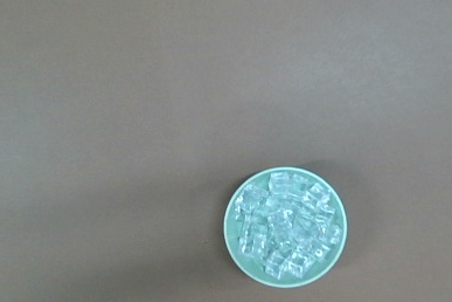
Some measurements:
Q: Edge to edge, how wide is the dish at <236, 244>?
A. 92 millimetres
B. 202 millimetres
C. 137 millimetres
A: C.
